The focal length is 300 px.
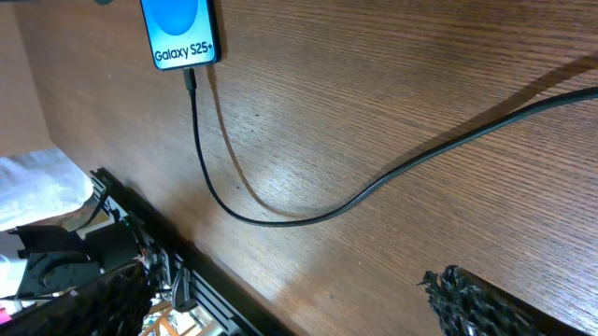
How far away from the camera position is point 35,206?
2.754 feet

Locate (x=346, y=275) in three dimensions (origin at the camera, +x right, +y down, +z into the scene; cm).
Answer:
(4.0, 8.8, 24.6)

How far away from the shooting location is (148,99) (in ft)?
1.260

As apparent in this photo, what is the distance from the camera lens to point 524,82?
0.457 ft

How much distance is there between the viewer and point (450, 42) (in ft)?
0.504

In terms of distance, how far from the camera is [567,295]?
5.99 inches

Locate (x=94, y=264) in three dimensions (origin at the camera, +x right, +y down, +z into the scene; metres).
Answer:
(-0.264, 0.128, 0.394)

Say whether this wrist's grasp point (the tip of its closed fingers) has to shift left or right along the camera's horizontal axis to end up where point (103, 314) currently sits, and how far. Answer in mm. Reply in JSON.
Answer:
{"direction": "left", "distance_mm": 47}

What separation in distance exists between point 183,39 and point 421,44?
20.7cm

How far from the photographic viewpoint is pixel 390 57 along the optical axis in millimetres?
176

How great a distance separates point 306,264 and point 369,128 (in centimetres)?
14.1

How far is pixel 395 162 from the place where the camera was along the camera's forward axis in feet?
0.627

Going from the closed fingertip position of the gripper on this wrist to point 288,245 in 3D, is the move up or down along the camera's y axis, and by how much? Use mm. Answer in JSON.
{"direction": "down", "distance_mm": 38}

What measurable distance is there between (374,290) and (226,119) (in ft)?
0.647

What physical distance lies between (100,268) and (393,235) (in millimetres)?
393

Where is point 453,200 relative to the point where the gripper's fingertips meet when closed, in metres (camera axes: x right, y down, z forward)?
(0.091, -0.016, 0.080)

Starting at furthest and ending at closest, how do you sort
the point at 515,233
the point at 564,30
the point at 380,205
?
the point at 380,205 → the point at 515,233 → the point at 564,30

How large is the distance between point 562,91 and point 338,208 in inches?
5.70

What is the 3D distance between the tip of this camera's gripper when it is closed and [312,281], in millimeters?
193

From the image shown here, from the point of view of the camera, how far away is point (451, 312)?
8.7cm

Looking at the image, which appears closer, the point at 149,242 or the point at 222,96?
the point at 222,96

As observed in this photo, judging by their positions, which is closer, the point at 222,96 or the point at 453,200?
the point at 453,200

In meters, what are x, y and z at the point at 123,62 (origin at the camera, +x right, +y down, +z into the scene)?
(-0.229, -0.140, 0.400)

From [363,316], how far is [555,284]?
136mm

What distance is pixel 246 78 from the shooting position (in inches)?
10.15

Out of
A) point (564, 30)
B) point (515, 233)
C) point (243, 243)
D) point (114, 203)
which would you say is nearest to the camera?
point (564, 30)

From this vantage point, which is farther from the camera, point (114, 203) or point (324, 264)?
point (114, 203)
